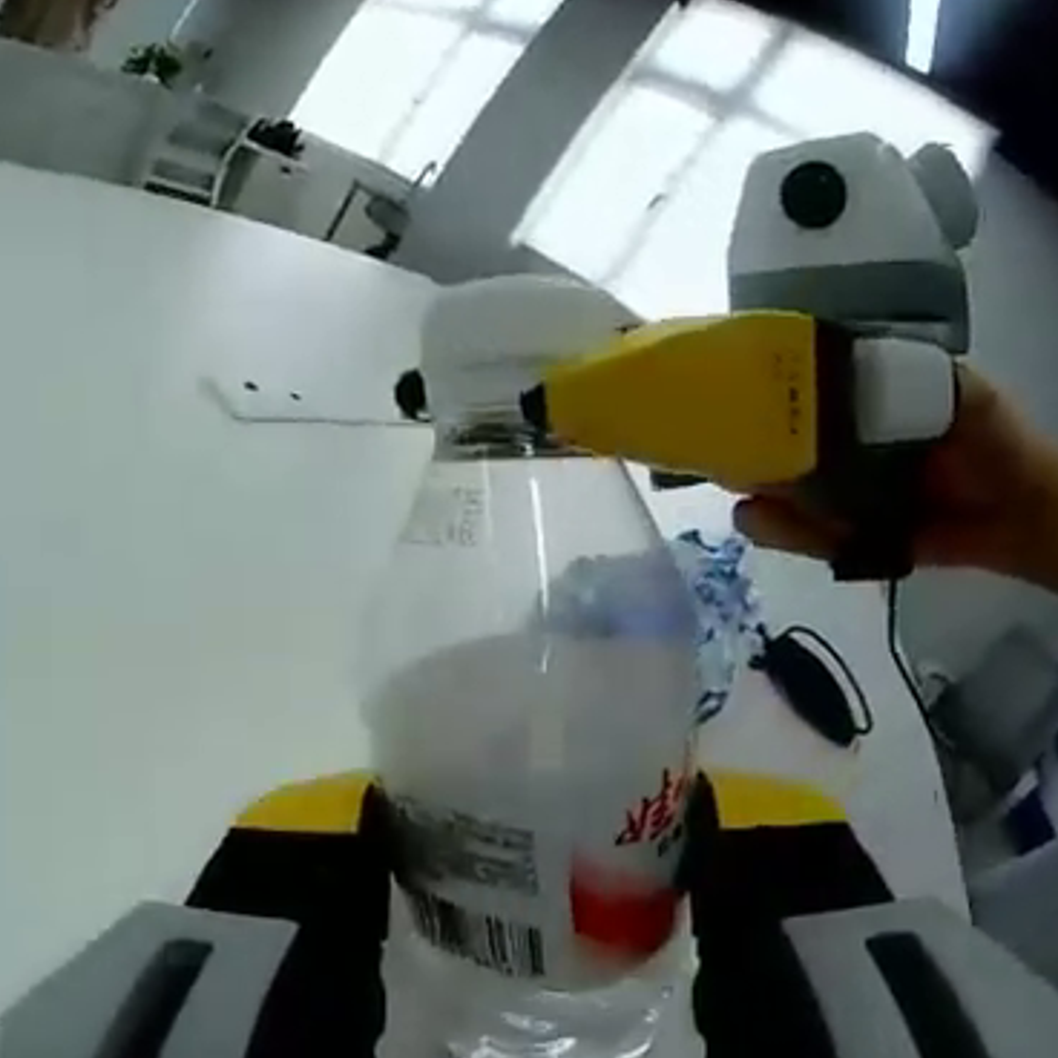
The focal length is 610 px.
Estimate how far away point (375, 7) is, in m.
3.156
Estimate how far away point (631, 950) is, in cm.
8.9
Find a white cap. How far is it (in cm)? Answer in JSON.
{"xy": [495, 334], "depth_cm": 9.0}
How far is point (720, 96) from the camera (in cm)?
234.0
